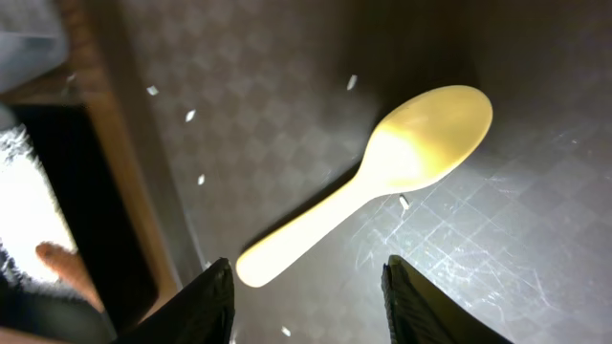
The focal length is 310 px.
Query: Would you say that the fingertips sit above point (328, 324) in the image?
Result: yes
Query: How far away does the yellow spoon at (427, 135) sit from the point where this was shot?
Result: 12.3 centimetres
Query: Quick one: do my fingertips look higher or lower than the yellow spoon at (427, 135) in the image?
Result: lower
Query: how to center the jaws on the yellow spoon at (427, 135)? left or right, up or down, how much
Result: 4.9 centimetres to the right and 3.3 centimetres up
